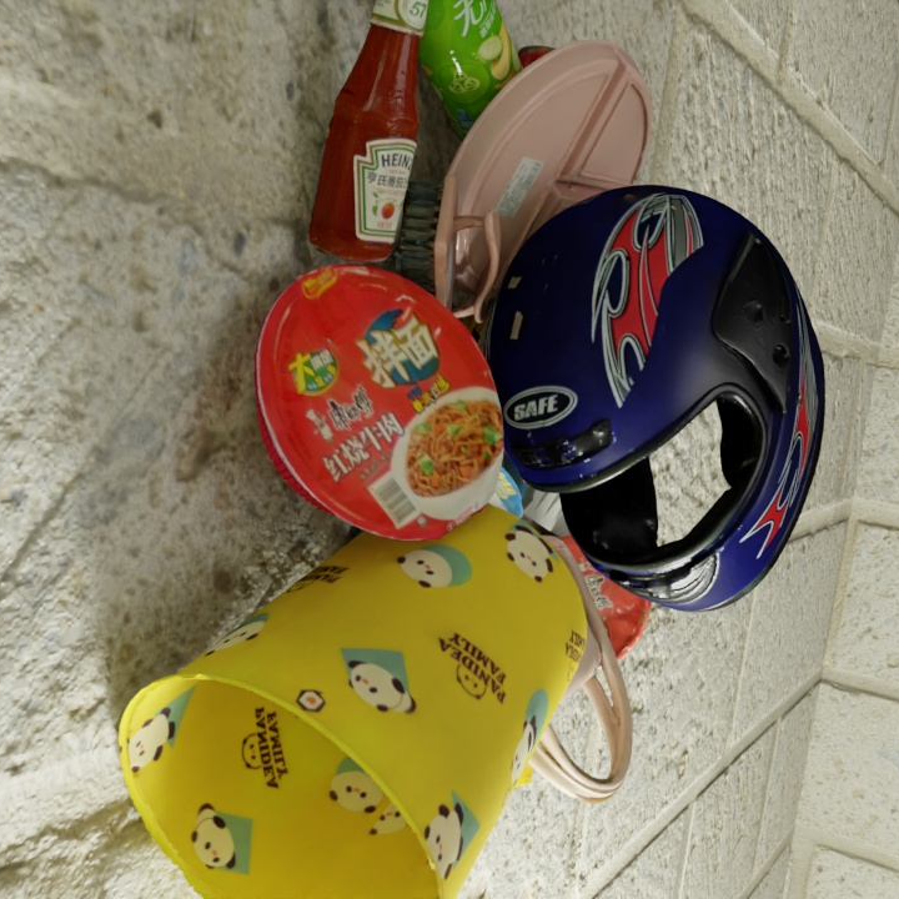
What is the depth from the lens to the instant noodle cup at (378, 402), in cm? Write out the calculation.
Edges: (378, 268), (380, 536)
Real size parallel to the image plane ≈ 18.0 cm
Size in the image = sqrt((380 - 378)^2 + (536 - 268)^2) = 268 px
Focal length ≈ 1150 px
Depth = focal length * real size / size in the image = 1150 * 18.0 / 268 = 77.2 cm
